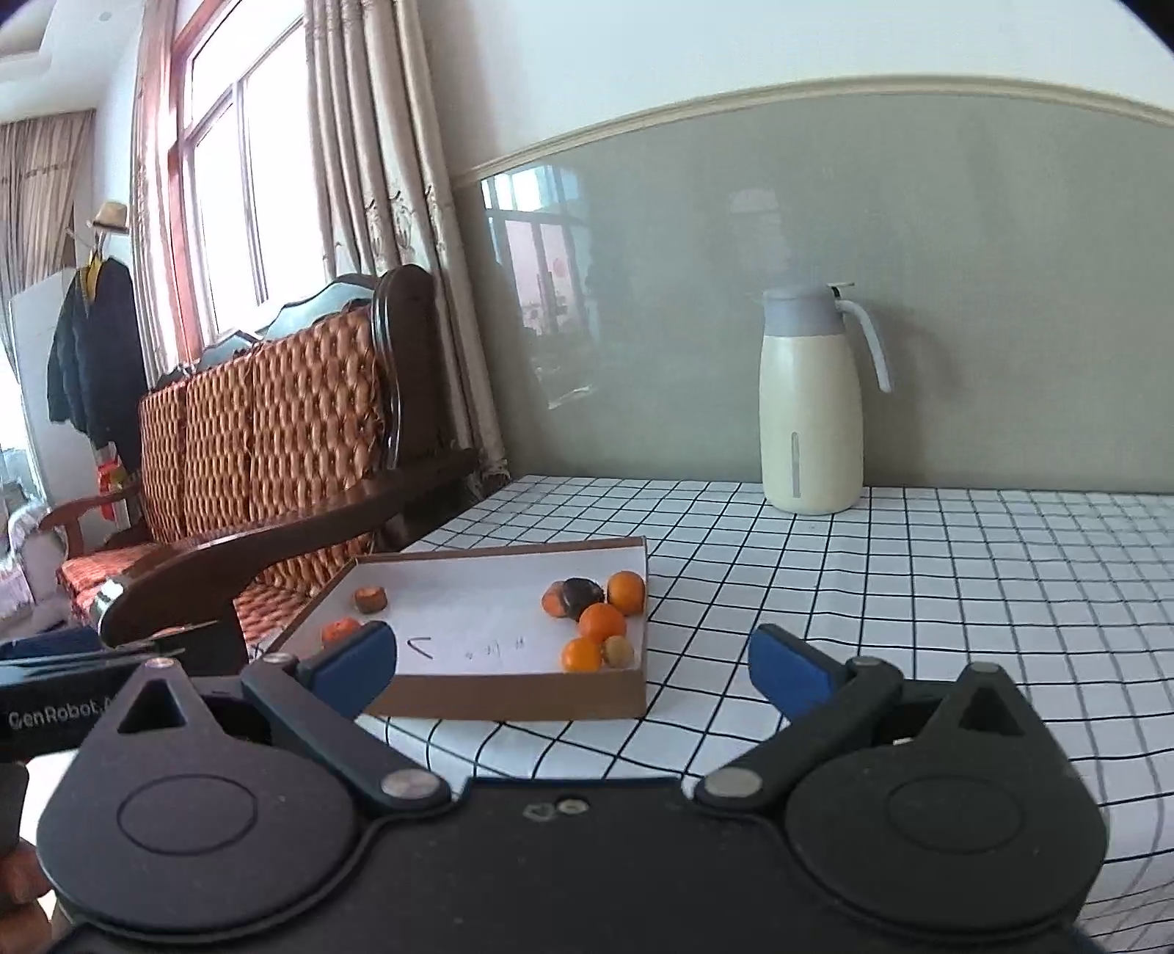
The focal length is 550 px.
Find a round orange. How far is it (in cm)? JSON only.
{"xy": [625, 588], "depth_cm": 47.4}
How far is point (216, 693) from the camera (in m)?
0.073
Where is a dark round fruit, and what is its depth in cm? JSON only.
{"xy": [580, 591], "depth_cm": 47.8}
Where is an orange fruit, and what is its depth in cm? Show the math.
Location: (601, 621)
Endpoints: (579, 634), (621, 612)
Span in the image = √((621 − 579)² + (634 − 612)²) = 47 px
Physical span ≈ 3.9 cm
Depth = focal length × physical span / span in the image = 550 × 3.9 / 47 = 45.6 cm
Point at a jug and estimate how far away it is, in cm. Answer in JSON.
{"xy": [808, 389], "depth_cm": 57.1}
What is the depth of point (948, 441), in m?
0.613
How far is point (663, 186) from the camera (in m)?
0.692
